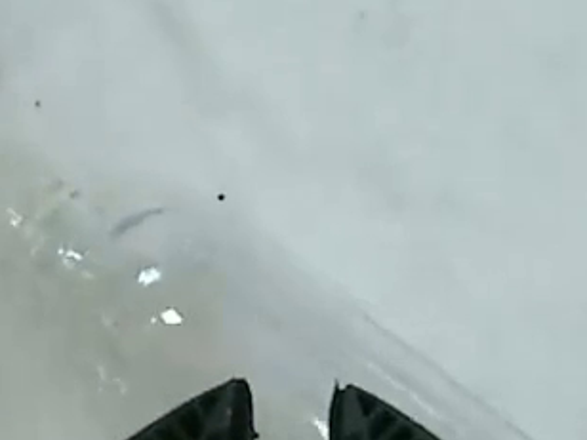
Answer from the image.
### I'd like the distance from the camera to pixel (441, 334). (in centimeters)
15.7 centimeters

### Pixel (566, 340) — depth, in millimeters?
156 millimeters

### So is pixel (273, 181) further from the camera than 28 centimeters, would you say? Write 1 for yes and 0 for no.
0

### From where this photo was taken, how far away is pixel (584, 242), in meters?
0.151 meters

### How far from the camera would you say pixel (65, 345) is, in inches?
6.5 inches

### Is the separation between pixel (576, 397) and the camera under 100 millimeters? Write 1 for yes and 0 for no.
0

